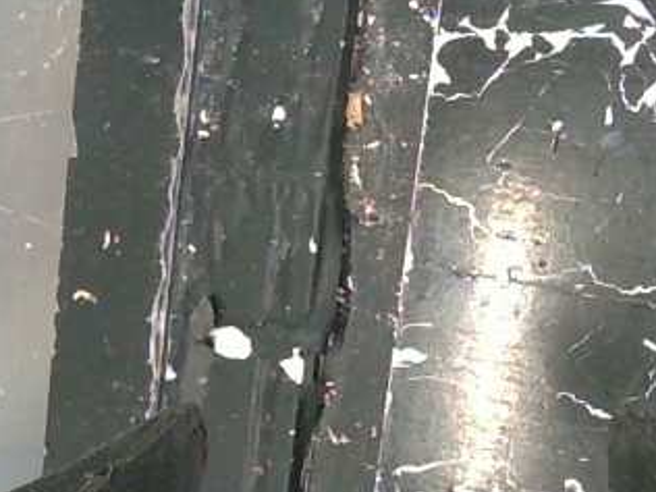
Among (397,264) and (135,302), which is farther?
(135,302)

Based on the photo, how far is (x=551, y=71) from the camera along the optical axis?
0.897 ft

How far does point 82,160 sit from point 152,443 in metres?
0.253

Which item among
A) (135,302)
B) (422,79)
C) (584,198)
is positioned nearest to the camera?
(584,198)

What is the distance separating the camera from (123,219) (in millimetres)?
346

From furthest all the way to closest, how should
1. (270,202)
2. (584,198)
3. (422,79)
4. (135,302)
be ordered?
(135,302) → (270,202) → (422,79) → (584,198)

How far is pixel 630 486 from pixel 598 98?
171 mm

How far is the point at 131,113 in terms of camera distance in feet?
1.133

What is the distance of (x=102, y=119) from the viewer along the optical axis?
35.1cm

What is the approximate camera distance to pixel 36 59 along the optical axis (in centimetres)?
36.7

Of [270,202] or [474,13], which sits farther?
[270,202]

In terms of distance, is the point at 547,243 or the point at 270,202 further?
the point at 270,202

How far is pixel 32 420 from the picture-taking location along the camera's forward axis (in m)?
0.366

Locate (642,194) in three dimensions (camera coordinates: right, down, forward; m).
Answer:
(0.103, -0.017, 0.259)

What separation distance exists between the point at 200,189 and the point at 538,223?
0.137 m

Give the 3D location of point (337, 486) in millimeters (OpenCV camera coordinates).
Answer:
(4, 93, 308)

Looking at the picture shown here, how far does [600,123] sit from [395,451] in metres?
0.136

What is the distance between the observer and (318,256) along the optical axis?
0.314 m

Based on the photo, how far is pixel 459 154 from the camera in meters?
0.286

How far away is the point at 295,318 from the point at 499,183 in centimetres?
9.4

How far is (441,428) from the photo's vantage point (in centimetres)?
28.6

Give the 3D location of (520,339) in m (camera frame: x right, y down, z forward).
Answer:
(0.066, 0.032, 0.275)

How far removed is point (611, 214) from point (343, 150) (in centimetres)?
10.4
